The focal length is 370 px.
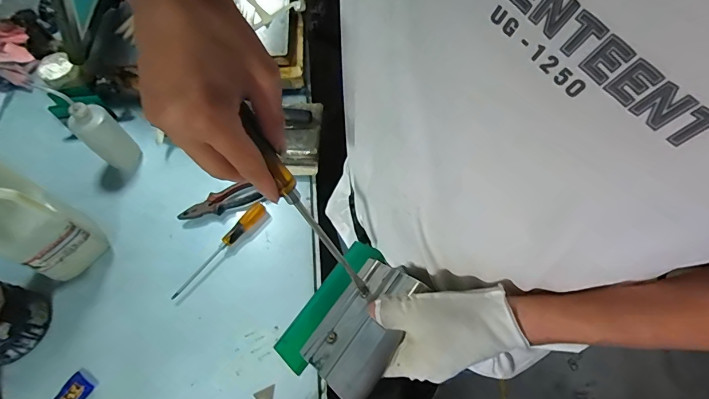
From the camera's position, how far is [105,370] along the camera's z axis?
2.193ft

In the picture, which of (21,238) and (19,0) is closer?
(21,238)

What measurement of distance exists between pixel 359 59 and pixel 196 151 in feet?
0.486

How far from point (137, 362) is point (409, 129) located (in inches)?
26.91

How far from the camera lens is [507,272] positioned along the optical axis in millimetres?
310

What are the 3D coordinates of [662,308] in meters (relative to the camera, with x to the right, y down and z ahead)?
(0.237, 0.084, 0.287)

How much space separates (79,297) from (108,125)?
0.346m

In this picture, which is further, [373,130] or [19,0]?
[19,0]

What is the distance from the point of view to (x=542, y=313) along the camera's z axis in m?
0.303

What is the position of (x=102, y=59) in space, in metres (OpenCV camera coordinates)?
(-0.734, -0.407, 1.087)

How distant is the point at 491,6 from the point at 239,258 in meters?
0.690

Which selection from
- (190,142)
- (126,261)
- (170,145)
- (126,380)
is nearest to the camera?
(190,142)

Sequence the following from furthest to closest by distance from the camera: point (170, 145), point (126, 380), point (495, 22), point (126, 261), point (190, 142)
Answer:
1. point (170, 145)
2. point (126, 261)
3. point (126, 380)
4. point (190, 142)
5. point (495, 22)

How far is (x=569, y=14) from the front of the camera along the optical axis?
0.150 meters

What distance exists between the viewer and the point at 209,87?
214 mm

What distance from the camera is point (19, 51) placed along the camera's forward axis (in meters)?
1.018

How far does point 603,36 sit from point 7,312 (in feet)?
2.948

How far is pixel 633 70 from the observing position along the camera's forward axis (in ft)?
0.479

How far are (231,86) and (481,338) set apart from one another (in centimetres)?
26.9

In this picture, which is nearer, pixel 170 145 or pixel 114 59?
pixel 170 145

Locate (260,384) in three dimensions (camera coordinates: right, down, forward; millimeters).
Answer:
(-164, 324, 652)

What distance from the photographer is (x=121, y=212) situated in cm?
81.7

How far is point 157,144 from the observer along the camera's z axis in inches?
33.36
